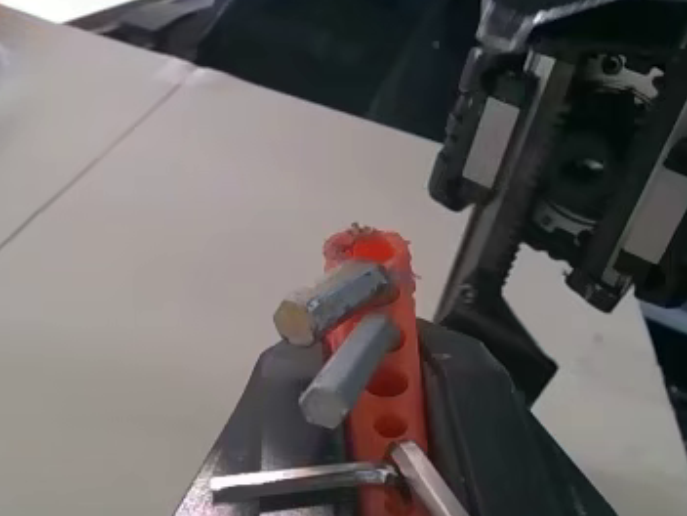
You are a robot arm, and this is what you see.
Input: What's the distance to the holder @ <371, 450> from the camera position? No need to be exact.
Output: 7 centimeters
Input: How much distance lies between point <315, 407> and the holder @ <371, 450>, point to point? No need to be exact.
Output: 1 centimeter
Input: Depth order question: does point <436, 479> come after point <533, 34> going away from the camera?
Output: No
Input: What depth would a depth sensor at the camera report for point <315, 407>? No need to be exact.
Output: 6 centimeters
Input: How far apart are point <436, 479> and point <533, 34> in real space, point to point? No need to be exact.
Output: 11 centimeters
